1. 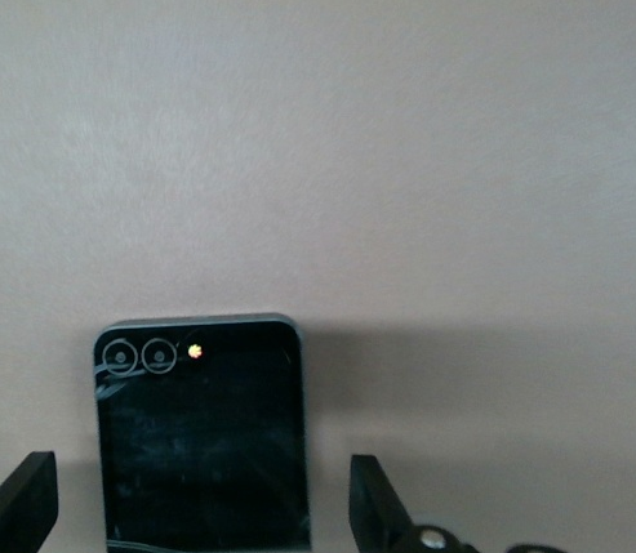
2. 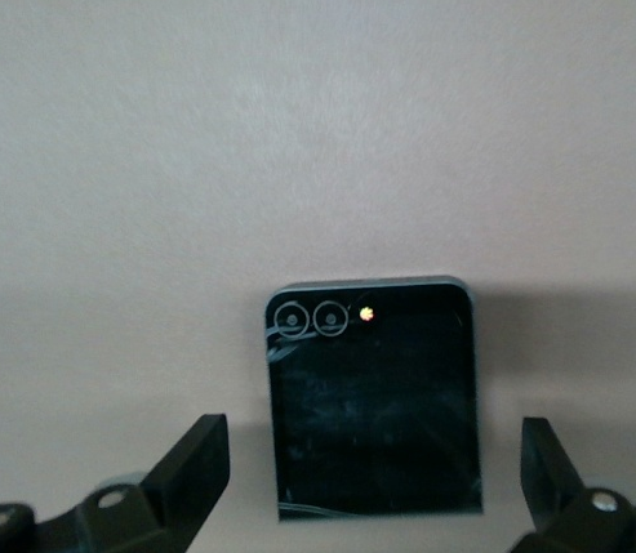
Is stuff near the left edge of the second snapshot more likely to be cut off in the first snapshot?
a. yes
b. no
a. yes
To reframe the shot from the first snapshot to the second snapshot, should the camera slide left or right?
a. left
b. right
a. left
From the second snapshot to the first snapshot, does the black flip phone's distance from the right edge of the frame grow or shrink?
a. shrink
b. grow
b. grow
